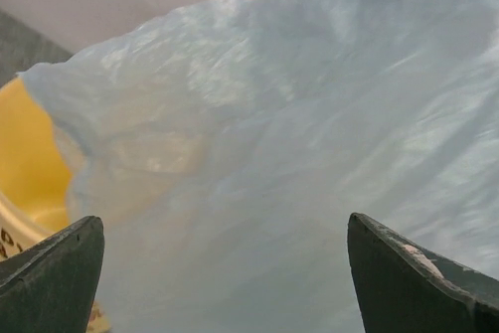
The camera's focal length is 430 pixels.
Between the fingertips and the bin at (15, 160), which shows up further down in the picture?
the fingertips

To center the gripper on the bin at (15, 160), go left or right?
left

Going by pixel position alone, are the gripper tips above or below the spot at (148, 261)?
above

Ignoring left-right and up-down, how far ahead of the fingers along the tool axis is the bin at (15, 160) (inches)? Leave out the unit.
9.2

